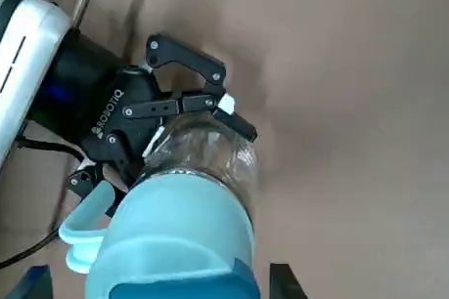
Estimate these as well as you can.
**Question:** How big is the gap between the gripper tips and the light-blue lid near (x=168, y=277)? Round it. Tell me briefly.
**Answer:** Estimated at 3 centimetres.

